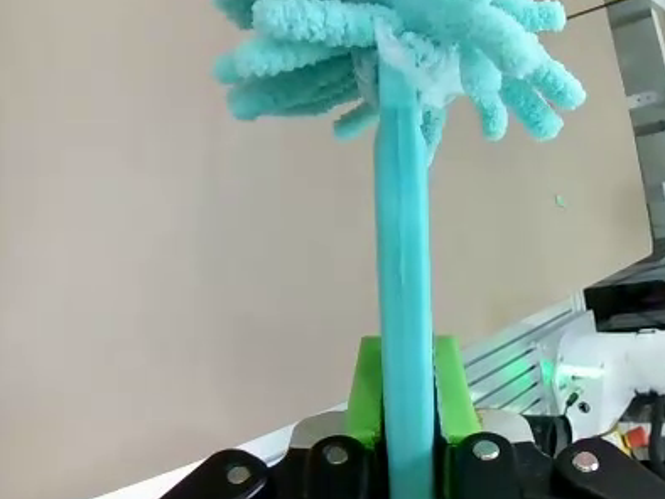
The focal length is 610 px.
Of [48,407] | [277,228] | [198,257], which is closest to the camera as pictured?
[48,407]

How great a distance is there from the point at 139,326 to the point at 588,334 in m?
0.89

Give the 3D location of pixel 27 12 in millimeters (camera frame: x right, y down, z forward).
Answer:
(-208, -155, 354)

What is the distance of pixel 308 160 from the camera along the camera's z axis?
51.2 centimetres

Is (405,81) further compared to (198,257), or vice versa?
(198,257)

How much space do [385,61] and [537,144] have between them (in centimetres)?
75.3

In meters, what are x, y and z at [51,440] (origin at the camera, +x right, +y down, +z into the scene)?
(-0.175, 0.117, 0.338)

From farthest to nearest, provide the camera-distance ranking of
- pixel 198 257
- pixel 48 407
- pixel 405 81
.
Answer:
pixel 198 257
pixel 48 407
pixel 405 81

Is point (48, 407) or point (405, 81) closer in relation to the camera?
point (405, 81)

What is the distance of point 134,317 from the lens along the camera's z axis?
391mm

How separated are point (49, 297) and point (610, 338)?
3.053ft

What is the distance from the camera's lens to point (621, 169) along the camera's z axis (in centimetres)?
102.1

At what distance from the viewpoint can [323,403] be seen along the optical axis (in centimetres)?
49.1

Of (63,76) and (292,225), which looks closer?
(63,76)

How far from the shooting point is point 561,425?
880mm

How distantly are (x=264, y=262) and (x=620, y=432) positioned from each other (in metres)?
0.92

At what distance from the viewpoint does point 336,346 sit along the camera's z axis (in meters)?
0.51

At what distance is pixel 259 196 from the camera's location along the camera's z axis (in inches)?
18.68

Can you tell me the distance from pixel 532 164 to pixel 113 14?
57.3 cm

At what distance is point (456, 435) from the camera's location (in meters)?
0.11

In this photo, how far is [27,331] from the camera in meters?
0.34

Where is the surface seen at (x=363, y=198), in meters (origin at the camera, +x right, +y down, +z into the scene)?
(0.028, -0.047, 0.552)

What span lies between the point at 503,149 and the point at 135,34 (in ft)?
1.57
